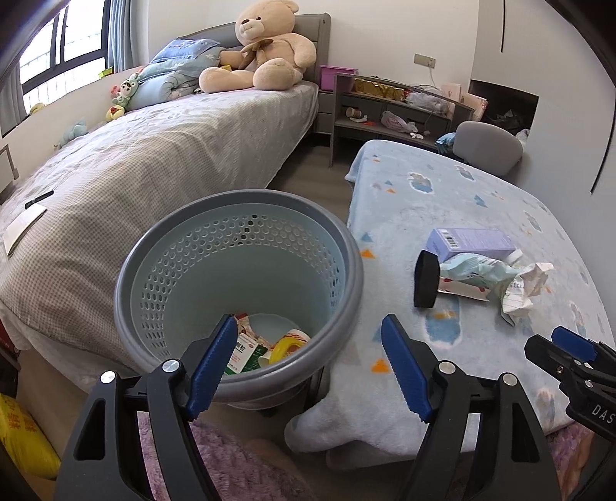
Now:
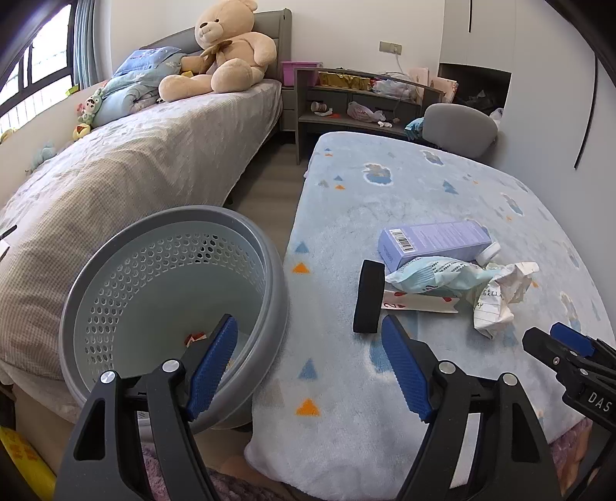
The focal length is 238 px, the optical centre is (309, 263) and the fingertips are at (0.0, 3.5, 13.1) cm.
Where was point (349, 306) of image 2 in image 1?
[408, 287]
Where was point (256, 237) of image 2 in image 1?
[334, 223]
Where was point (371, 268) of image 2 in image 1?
[428, 256]
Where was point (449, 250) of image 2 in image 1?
[483, 251]
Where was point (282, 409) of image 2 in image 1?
[359, 367]
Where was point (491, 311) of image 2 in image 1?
[516, 299]
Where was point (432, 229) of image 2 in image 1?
[470, 233]
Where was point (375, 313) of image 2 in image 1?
[433, 292]
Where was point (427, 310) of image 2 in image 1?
[467, 296]
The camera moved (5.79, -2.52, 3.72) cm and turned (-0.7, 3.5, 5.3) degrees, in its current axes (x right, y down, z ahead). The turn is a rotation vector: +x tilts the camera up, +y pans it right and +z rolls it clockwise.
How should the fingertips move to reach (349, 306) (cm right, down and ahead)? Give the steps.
Same point in image 1: (408, 287)
Lens distortion: too large to triangulate
Depth ≈ 21.1 cm
Right of the camera = (x − centre x) × depth ÷ focal length = (349 − 309) × 21.1 ÷ 238 = 3.5 cm
Down from the camera = (y − centre y) × depth ÷ focal length = (306 − 263) × 21.1 ÷ 238 = 3.8 cm
Offset = (right, down, depth) − fingertips = (3.5, 3.8, 21.1) − (0.0, 3.5, 13.1) = (3.5, 0.3, 8.0) cm
Would closing now pinch that exact spot? no
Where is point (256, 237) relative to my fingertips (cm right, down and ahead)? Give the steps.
Same point in image 1: (334, 223)
Lens distortion: small
Corrected for the turn = (334, 223) rotated by (0.7, -3.5, -5.3) degrees = (316, 219)
Disparity in x = 316 − 256 = 60 px
Pixels from centre = 316 − 309 = 7 px
Depth = (focal length × move right − pixels from centre × move ahead) ÷ disparity = (238 × 5.79 − 7 × 3.72) ÷ 60 = (1378.02 − 26.04) ÷ 60 = 1351.98 ÷ 60 = 22.5 cm
Right of the camera = (x − centre x) × depth ÷ focal length = (256 − 309) × 22.5 ÷ 238 = -5.0 cm
Down from the camera = (y − centre y) × depth ÷ focal length = (237 − 263) × 22.5 ÷ 238 = -2.5 cm
Offset = (right, down, depth) − fingertips = (-5.0, -2.5, 22.5) − (0.0, 3.5, 13.1) = (-5.0, -6.0, 9.4) cm
Would closing now pinch that exact spot? no
